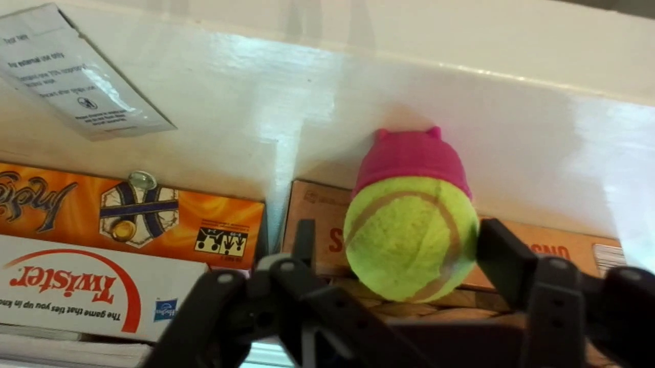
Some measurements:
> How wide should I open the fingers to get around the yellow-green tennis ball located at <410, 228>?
Roughly 59 millimeters.
